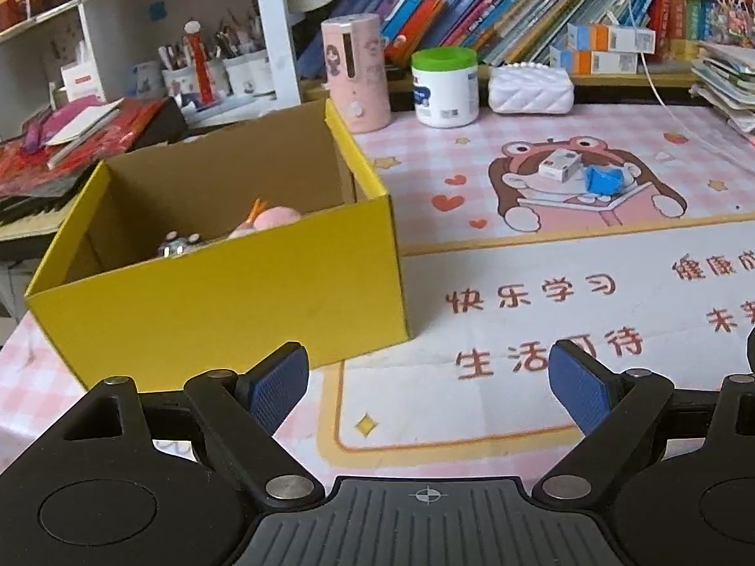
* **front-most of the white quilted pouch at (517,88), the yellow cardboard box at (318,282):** yellow cardboard box
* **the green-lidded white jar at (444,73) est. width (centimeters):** 9.1
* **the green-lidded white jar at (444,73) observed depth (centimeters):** 62.3
